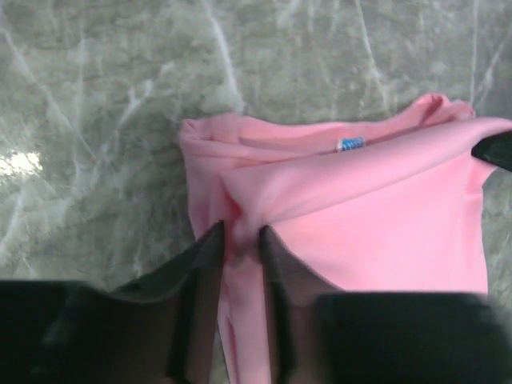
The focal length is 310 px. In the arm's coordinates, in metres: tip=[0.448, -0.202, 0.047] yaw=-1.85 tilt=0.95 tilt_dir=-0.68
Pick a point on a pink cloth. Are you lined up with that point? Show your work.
Pink cloth: pixel (381, 216)
Spot straight below the gripper: (242, 231)
Error right in the image ≈ 0.103 m
Error up in the image ≈ 0.003 m
Image right, in the arm's axes = (cos(yaw), sin(yaw)) = (cos(-1.85), sin(-1.85)) = (-0.276, -0.961)
Image up, in the arm's axes = (-sin(yaw), cos(yaw)) = (0.961, -0.276)
Move = error right · image right + error up · image up = 0.103 · (-0.276, -0.961) + 0.003 · (0.961, -0.276) = (-0.026, -0.100) m
Goal = tip + move = (0.448, -0.202) + (-0.026, -0.100) = (0.422, -0.302) m
Distance to move = √((-0.026)² + (-0.100)²) = 0.103 m
Lined up (within 0.02 m)? 0.103 ≥ 0.02, so no
